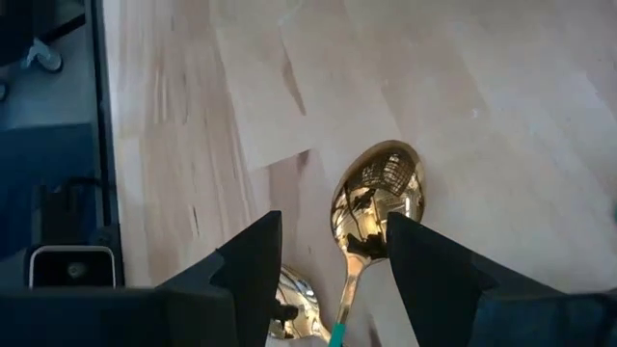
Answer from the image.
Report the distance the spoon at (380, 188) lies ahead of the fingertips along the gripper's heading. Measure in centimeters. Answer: 4.2 centimeters
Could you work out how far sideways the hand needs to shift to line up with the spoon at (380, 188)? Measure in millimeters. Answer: right by 24 millimeters
